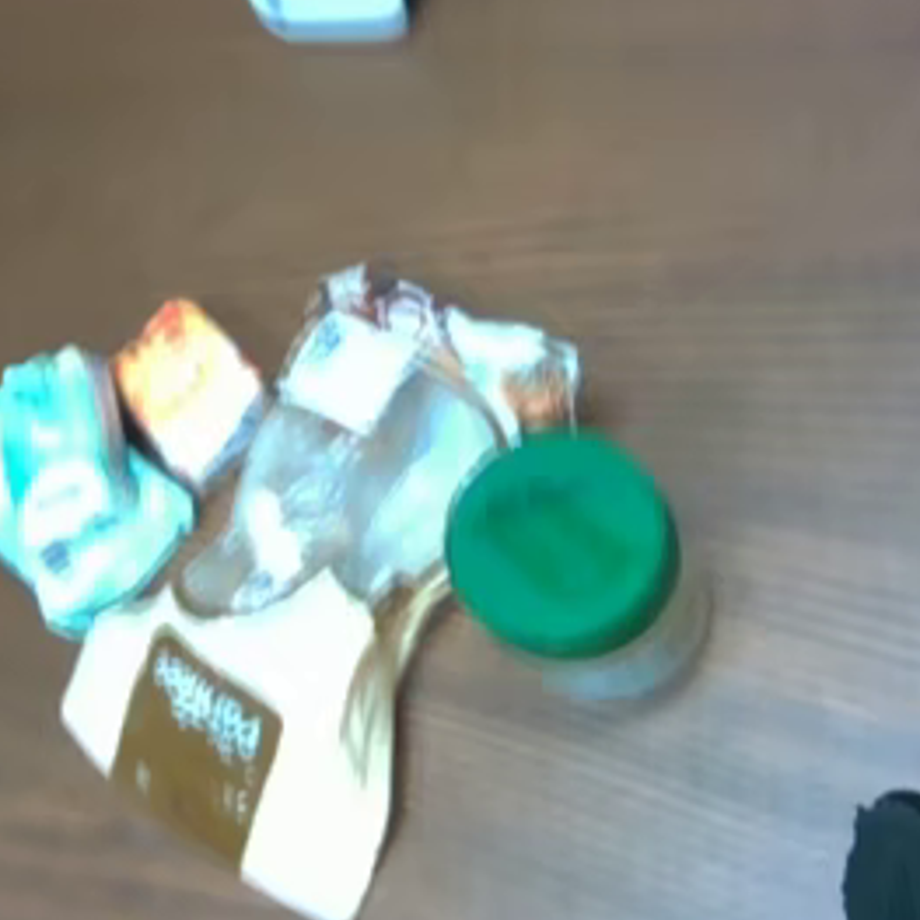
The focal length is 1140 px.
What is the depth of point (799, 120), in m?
0.44
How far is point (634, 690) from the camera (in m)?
0.36
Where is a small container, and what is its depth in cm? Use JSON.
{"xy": [564, 550], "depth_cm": 32.4}
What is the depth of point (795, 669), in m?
0.36
